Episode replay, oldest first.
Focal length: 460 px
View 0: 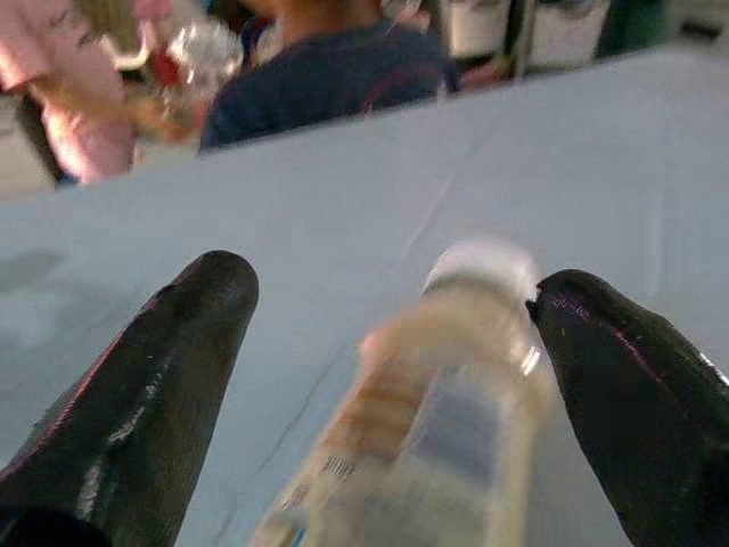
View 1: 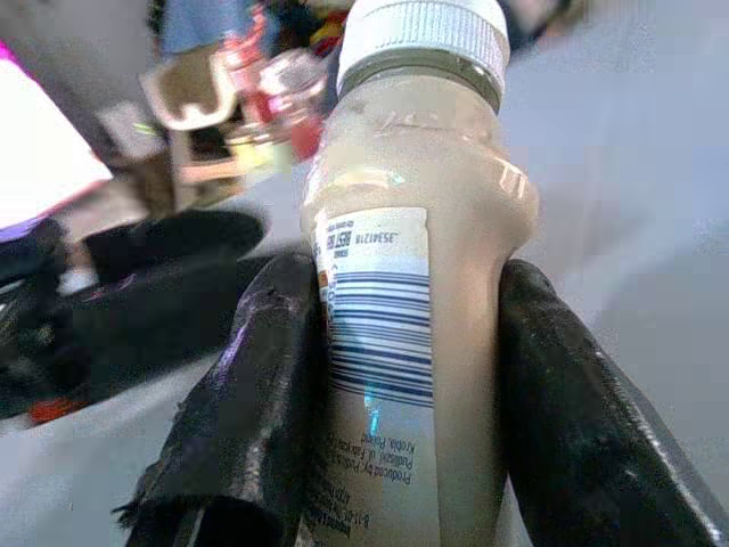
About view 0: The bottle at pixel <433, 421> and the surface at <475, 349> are 2.4 cm apart.
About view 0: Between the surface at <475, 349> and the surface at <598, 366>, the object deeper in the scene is the surface at <475, 349>.
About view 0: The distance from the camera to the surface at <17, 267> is 22.7 cm.
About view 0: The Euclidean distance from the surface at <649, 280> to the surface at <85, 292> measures 24.9 cm.
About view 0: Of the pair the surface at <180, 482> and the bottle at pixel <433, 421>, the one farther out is the bottle at pixel <433, 421>.
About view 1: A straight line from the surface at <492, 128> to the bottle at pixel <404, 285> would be 3.8 cm long.
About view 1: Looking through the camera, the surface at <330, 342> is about 7.2 cm away.
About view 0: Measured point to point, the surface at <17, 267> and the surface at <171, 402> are 21.9 cm apart.
